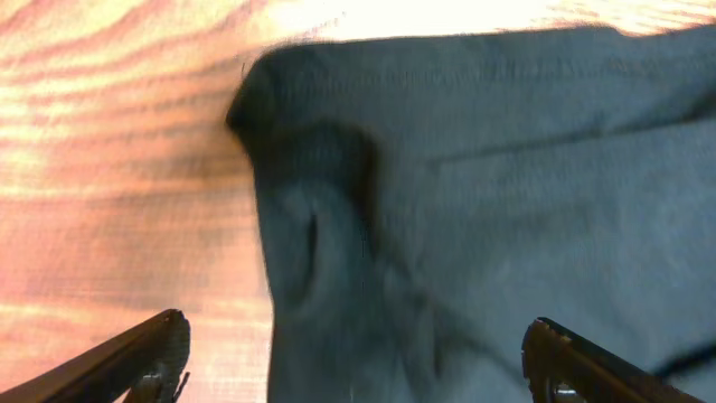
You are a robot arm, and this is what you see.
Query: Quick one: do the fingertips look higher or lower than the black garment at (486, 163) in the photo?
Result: lower
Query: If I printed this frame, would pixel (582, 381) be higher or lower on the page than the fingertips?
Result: lower
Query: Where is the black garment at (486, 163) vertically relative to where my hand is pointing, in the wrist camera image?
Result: up 1.8 cm
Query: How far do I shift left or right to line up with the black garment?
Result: right 5.6 cm
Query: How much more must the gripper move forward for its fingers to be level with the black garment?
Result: approximately 7.8 cm
